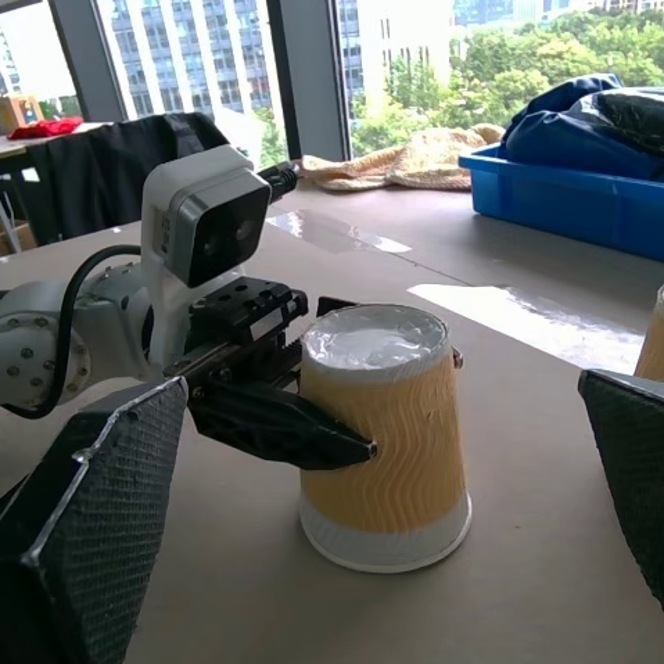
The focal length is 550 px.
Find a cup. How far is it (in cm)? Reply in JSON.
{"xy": [384, 435], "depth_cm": 19.0}
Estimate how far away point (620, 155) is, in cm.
42.3
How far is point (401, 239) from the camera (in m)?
0.526
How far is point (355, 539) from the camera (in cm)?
21.2
